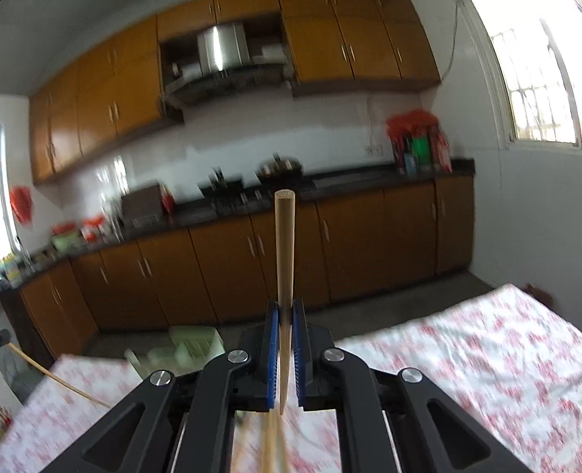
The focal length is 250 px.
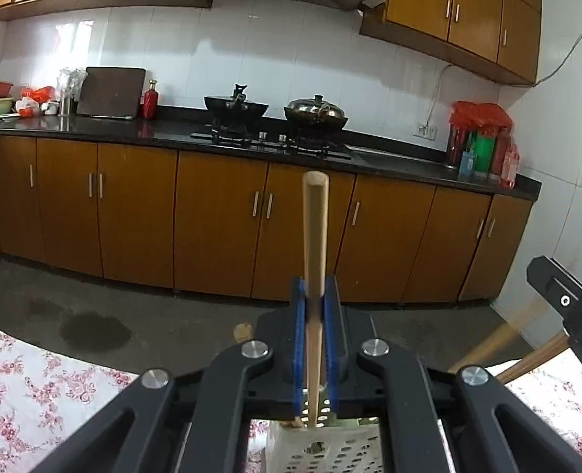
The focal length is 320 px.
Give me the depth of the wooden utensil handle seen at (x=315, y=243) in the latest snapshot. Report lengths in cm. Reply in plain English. About 10 cm.
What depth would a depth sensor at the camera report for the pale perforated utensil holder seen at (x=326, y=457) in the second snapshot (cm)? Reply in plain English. It's 21 cm away.
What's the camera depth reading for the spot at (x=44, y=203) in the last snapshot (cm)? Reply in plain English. Looks like 119 cm.
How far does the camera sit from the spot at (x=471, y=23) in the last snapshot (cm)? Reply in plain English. Looks like 123 cm.
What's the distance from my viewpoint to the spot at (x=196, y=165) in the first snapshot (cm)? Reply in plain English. 178 cm from the camera.
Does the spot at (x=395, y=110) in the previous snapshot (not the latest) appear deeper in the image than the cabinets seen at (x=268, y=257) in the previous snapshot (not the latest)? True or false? true
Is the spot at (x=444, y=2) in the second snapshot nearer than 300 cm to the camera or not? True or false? true
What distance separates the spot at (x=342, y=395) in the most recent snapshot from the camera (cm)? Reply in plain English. Roughly 7 cm.
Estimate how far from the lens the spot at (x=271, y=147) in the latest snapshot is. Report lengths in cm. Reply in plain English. Maybe 128 cm.
